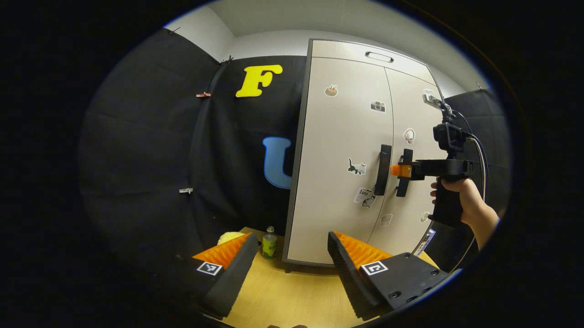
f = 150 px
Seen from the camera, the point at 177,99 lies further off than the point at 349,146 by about 19.3 cm.
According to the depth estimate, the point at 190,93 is 62.0 cm from the camera.
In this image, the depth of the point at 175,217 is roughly 63.2 cm.
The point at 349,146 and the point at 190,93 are 91.9 cm apart.
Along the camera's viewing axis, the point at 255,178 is 84.3 cm out.
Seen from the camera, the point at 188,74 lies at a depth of 54.4 cm.
